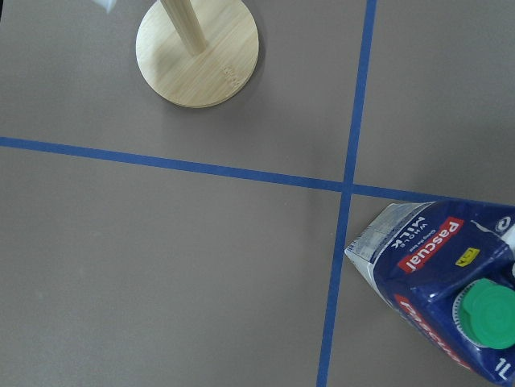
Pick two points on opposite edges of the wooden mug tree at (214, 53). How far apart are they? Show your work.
True span ~ 12.4 cm
Endpoints: (136, 53), (257, 53)
Span in pixels = 257 - 136 = 121 px
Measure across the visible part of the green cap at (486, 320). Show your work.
True span ~ 3.1 cm
Endpoints: (486, 279), (486, 346)
Span in pixels = 346 - 279 = 67 px
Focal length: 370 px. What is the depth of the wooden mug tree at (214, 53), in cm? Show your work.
Depth = focal length * true span / span in pixels = 370 * 12.4 / 121 = 37.9 cm
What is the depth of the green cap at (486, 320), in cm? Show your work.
Depth = focal length * true span / span in pixels = 370 * 3.1 / 67 = 17.1 cm
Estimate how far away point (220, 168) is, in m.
0.386
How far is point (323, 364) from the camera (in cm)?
37.4
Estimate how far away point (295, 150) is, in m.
0.383
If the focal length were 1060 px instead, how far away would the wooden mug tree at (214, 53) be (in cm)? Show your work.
Depth = focal length * true span / span in pixels = 1060 * 12.4 / 121 = 108.6 cm
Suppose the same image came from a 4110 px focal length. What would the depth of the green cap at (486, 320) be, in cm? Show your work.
Depth = focal length * true span / span in pixels = 4110 * 3.1 / 67 = 190.2 cm
